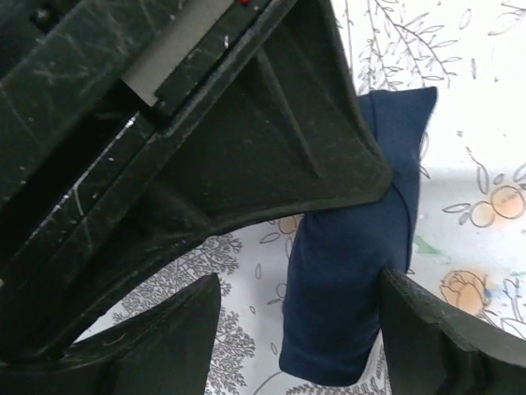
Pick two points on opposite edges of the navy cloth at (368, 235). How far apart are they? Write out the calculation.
True size ≈ 4.2 cm
Edge pixels: (301, 224), (411, 242)
Size in pixels = √((411 − 301)² + (242 − 224)²) = 111 px
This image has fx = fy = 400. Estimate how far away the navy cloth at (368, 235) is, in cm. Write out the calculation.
Distance = focal length × true size ÷ size in pixels = 400 × 4.2 ÷ 111 = 15.1 cm
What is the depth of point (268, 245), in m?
0.190
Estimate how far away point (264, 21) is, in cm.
8.3
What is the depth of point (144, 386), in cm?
7.9
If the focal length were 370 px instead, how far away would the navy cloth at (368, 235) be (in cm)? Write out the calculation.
Distance = focal length × true size ÷ size in pixels = 370 × 4.2 ÷ 111 = 14.0 cm
